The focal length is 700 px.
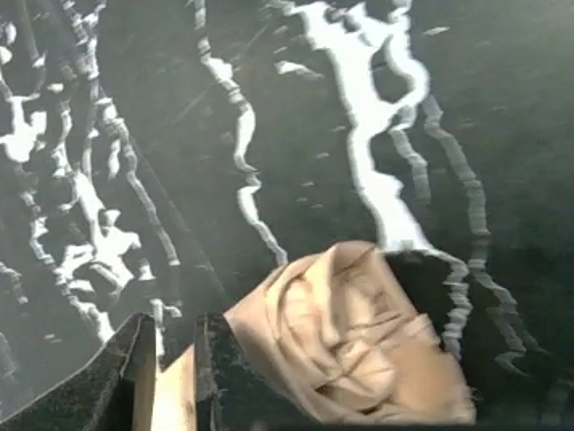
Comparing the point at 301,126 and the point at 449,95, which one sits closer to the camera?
the point at 449,95

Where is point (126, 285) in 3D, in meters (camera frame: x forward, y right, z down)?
(0.223, -0.053, 0.023)

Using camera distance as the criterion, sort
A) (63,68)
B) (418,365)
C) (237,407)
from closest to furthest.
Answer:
(237,407), (418,365), (63,68)

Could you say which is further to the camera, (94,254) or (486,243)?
(94,254)

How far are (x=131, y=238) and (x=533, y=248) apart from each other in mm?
119

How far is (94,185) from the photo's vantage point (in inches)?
8.69

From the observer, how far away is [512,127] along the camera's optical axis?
15.3 centimetres

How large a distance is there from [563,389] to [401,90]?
7.5 cm

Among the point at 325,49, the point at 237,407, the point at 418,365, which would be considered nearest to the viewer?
the point at 237,407

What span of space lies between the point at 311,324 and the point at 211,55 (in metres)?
0.08

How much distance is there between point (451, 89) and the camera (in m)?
0.16

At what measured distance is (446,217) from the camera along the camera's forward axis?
16.4 cm

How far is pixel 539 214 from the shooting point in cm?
15.4

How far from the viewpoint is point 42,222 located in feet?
0.78

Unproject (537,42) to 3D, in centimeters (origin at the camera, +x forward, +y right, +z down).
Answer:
(14.7, 4.9, -3.4)

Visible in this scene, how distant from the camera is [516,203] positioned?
155 millimetres

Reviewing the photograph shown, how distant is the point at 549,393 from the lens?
16.0 centimetres

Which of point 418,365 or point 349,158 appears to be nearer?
point 418,365

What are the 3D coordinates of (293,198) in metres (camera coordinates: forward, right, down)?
(0.183, 0.001, -0.004)

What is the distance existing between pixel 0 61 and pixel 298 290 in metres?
0.15

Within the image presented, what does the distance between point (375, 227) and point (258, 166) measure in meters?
0.04

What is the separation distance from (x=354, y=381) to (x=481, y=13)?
8.0 centimetres

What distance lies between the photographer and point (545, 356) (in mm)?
159
